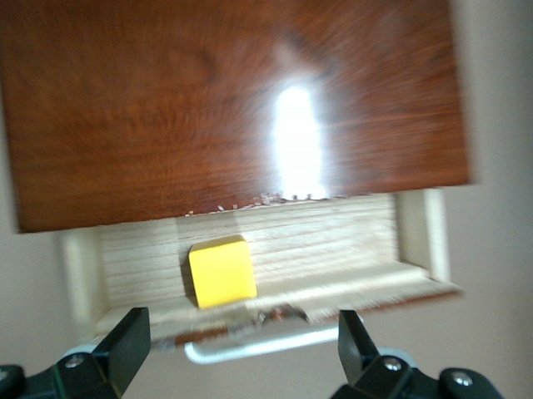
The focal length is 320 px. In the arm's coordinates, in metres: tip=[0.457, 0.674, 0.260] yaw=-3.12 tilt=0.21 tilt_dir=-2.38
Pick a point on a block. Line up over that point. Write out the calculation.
Block: pixel (221, 270)
Where the gripper would land: (233, 270)
Error right in the picture ≈ -0.010 m
Error up in the picture ≈ 0.000 m
Picture right, in the arm's axes = (cos(yaw), sin(yaw)) = (cos(-3.12), sin(-3.12)) = (-1.000, -0.022)
Picture up, in the arm's axes = (-sin(yaw), cos(yaw)) = (0.022, -1.000)
Move = error right · picture right + error up · picture up = -0.010 · (-1.000, -0.022) + 0.000 · (0.022, -1.000) = (0.010, 0.000) m
Goal = tip + move = (0.457, 0.674) + (0.010, 0.000) = (0.467, 0.674) m
Length of the move = √(0.010² + 0.000²) = 0.010 m
Lined up already (within 0.02 m)? 0.010 < 0.02, so yes
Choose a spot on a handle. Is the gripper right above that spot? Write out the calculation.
Handle: pixel (258, 345)
Where the gripper would land: (233, 270)
Error right in the picture ≈ 0.023 m
Error up in the picture ≈ -0.070 m
Picture right, in the arm's axes = (cos(yaw), sin(yaw)) = (cos(-3.12), sin(-3.12)) = (-1.000, -0.022)
Picture up, in the arm's axes = (-sin(yaw), cos(yaw)) = (0.022, -1.000)
Move = error right · picture right + error up · picture up = 0.023 · (-1.000, -0.022) + (-0.070) · (0.022, -1.000) = (-0.025, 0.069) m
Goal = tip + move = (0.457, 0.674) + (-0.025, 0.069) = (0.432, 0.743) m
Length of the move = √((-0.025)² + 0.069²) = 0.073 m
Lined up (within 0.02 m)? 0.073 ≥ 0.02, so no
